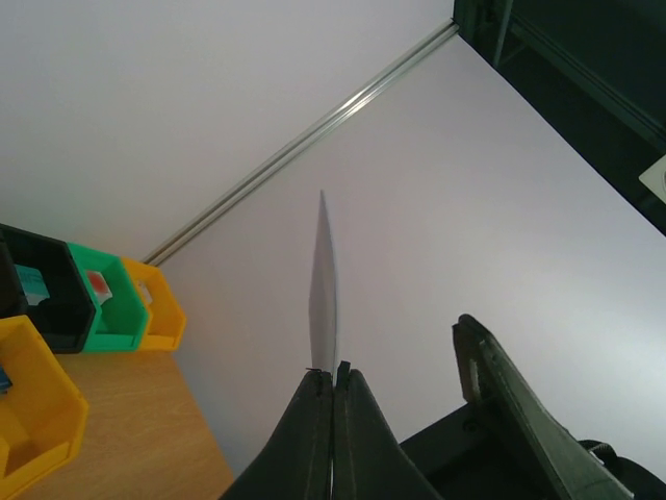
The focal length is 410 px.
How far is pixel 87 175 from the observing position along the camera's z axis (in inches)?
26.61

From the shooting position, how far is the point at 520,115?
0.860 meters

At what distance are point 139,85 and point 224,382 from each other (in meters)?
0.590

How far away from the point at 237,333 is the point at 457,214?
1.739 ft

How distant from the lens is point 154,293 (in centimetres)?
86.4

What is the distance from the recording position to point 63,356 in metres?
0.609

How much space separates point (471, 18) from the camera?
320.9cm

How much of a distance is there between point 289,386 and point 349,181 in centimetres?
45.4

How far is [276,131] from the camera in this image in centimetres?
87.3

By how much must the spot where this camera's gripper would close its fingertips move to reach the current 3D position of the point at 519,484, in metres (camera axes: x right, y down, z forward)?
(0.076, 0.062, 0.067)

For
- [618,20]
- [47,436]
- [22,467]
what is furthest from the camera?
[618,20]

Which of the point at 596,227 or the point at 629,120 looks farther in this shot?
the point at 629,120

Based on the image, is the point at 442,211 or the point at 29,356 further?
the point at 442,211

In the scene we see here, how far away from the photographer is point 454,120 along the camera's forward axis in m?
0.887

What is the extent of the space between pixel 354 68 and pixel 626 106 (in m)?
2.629

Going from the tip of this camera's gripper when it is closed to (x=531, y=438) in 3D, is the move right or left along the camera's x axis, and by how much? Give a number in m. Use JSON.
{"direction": "right", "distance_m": 0.060}

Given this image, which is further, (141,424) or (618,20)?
(618,20)

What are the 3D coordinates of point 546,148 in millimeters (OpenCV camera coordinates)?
(447, -203, 833)

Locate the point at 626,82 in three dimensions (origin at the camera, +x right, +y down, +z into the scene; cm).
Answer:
(191.1, -105.5, 259.5)

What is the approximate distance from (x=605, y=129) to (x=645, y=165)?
0.340 meters

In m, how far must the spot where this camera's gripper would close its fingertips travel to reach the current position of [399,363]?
0.739

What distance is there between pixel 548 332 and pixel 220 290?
2.220 feet

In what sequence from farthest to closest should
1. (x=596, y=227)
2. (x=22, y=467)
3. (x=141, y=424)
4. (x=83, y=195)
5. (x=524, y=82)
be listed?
(x=524, y=82)
(x=596, y=227)
(x=83, y=195)
(x=141, y=424)
(x=22, y=467)

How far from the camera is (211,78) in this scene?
2.206ft

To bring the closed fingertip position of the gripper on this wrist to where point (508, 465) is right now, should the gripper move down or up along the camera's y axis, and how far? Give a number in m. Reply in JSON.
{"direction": "down", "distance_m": 0.057}

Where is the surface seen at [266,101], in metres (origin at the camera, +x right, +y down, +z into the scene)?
(-0.122, -0.281, 0.787)

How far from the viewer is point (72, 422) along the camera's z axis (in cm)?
48.1
